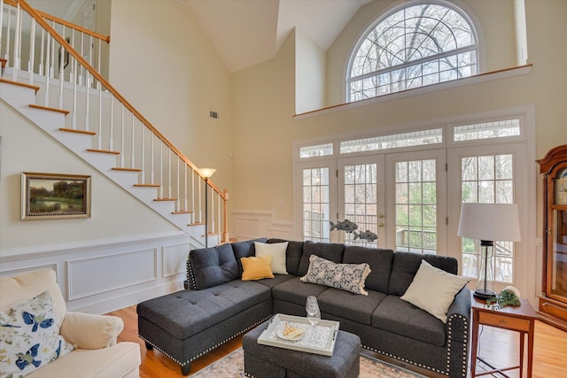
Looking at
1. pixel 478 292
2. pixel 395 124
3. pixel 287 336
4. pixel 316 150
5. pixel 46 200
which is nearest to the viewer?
pixel 287 336

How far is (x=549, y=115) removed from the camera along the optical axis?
3354 mm

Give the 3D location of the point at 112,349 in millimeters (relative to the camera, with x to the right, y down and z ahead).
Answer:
(-1105, 1039, 1803)

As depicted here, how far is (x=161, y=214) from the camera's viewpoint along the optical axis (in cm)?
398

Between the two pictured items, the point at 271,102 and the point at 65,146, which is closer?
the point at 65,146

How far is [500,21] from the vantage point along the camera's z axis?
4406mm

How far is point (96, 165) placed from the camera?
11.1 feet

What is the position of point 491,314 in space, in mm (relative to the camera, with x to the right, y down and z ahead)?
(1539, 932, 2061)

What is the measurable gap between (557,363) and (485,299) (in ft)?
3.15

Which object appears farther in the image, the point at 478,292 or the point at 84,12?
the point at 84,12

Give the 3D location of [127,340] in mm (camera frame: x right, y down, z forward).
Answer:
(-1576, 1527, 2805)

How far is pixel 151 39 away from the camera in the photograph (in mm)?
5172

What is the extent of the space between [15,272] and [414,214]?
5009 millimetres

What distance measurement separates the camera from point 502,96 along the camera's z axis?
3635mm

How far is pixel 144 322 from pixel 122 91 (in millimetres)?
3971

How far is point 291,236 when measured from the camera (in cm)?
564

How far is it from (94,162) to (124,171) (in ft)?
1.14

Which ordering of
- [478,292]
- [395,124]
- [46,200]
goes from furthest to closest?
[395,124] > [46,200] > [478,292]

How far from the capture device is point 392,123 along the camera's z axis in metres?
4.47

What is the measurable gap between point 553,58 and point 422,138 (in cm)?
165

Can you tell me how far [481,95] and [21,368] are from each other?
5202 millimetres

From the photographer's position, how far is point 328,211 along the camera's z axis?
17.2ft
